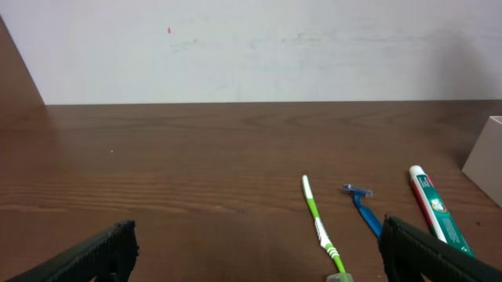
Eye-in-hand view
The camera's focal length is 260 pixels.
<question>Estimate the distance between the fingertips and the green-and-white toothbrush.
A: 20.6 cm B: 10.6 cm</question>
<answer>A</answer>
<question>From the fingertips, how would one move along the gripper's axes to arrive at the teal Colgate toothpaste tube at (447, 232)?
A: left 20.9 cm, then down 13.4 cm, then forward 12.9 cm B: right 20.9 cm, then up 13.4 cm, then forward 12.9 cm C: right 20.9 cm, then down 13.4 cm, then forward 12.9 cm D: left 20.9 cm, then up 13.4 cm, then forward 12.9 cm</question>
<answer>C</answer>
